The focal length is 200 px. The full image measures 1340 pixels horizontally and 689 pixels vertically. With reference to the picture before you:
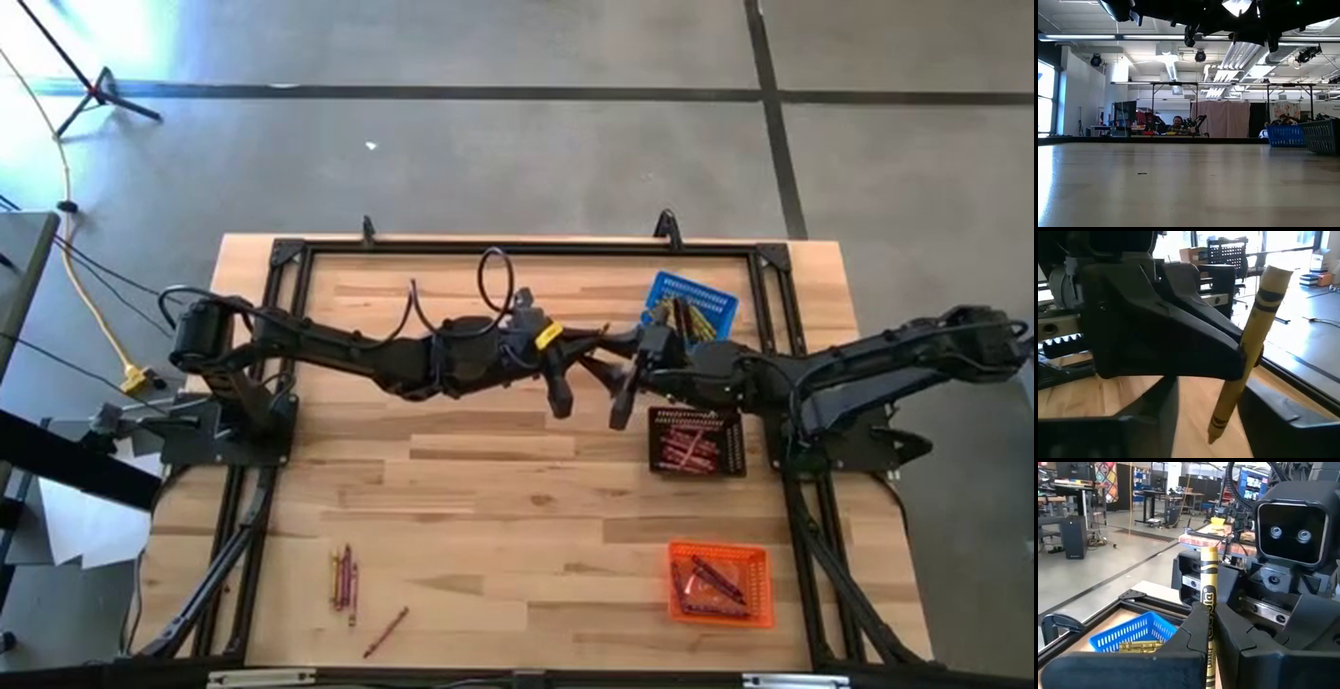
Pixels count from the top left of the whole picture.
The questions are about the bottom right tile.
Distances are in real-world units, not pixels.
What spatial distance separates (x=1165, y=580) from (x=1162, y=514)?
3.46 m

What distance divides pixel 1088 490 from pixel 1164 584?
8.339 ft

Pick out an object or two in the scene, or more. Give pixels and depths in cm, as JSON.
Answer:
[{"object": "yellow paper-wrapped crayon", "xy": [1208, 598], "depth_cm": 10.1}]

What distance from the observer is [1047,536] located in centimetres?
357.9

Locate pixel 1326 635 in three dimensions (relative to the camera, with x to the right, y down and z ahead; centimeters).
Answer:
(7.2, 3.2, 10.5)

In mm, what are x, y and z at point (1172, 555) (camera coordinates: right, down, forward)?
(-299, -370, 3824)

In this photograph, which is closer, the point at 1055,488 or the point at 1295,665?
the point at 1295,665

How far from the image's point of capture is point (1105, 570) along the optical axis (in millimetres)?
2924

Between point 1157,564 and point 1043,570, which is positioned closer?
point 1043,570

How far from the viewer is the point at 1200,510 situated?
5.56m

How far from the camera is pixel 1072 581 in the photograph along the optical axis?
2520 mm

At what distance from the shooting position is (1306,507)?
0.12 metres

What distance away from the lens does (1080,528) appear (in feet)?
10.15

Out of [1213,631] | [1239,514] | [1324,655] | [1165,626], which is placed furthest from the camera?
[1239,514]

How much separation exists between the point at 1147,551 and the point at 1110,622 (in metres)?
3.52

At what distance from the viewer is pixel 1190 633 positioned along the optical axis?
2.72 inches

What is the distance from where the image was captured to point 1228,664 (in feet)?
0.23

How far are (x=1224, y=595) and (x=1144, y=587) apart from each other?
0.59 metres
